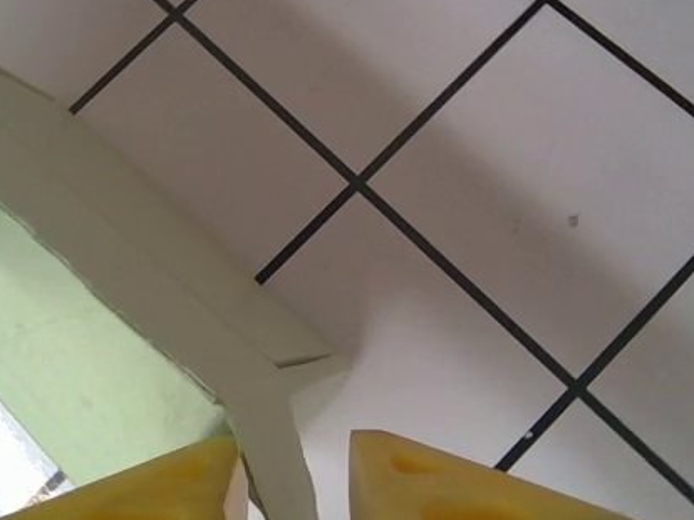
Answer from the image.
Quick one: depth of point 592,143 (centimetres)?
Maybe 23.9 cm.
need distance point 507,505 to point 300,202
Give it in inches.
That's roughly 6.9 in.
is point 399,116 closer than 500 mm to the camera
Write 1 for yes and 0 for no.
1
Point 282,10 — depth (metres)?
About 0.250 m.
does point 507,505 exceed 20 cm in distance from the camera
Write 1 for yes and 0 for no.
0
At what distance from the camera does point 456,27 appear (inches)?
It's roughly 9.7 in from the lens.
